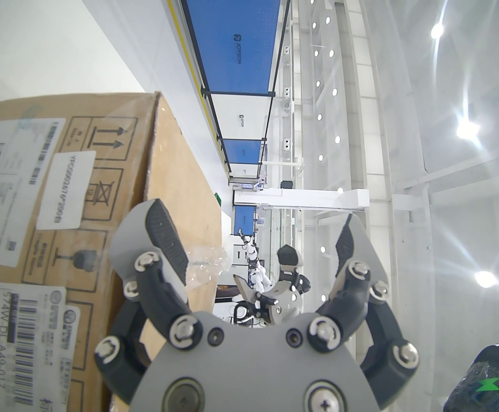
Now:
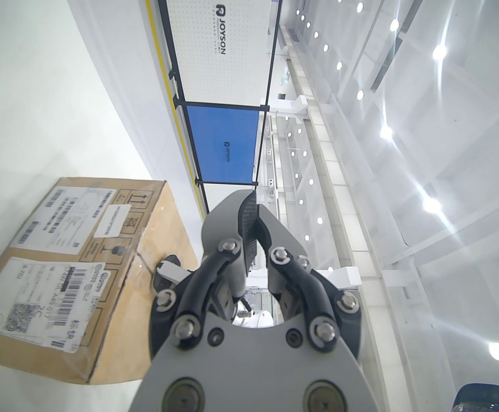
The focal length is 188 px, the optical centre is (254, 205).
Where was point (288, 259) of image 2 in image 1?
moved
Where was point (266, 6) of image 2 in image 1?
out of view
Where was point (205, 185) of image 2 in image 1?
[213, 96]
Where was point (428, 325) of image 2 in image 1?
[425, 248]
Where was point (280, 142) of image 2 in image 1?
[302, 36]
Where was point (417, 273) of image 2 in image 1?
[429, 200]
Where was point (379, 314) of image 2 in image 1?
[380, 233]
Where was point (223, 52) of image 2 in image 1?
out of view
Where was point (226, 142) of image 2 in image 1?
[236, 34]
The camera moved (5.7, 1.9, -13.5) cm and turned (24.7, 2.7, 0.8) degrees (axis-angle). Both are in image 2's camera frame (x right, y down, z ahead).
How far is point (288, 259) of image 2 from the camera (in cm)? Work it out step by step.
Same point in image 1: it moved, so can't triangulate
Depth by eye ≈ 8.7 cm
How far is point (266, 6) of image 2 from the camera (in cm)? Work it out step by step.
Same point in image 1: out of view, so can't triangulate
Depth by eye ≈ 153.0 cm
